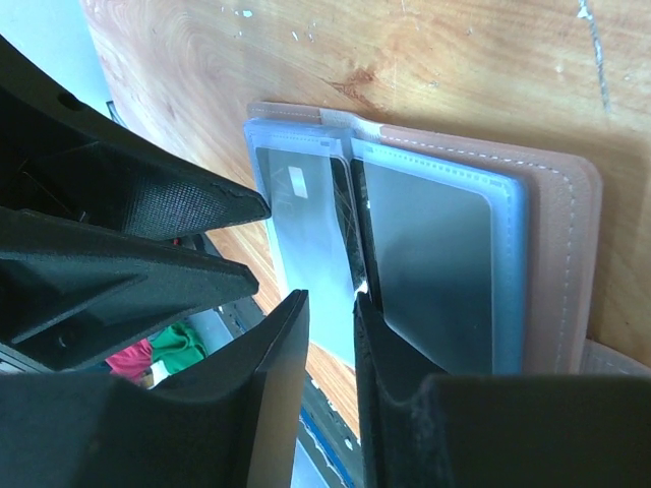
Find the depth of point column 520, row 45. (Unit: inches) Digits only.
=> 3.2
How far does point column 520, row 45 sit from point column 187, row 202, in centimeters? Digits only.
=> 13.5
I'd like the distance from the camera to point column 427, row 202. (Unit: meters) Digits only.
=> 0.105
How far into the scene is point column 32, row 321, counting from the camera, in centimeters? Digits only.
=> 14.9
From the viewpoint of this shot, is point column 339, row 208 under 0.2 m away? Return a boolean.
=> true
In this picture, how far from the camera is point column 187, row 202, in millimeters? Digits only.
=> 178
